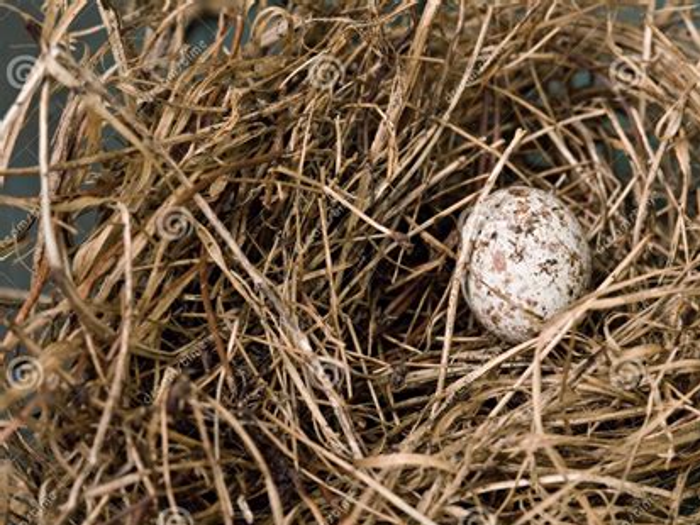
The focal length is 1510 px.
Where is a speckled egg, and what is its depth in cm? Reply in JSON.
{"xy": [522, 261], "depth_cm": 19.5}
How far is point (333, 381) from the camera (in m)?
0.194
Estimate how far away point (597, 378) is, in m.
0.189
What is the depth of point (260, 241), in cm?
20.4
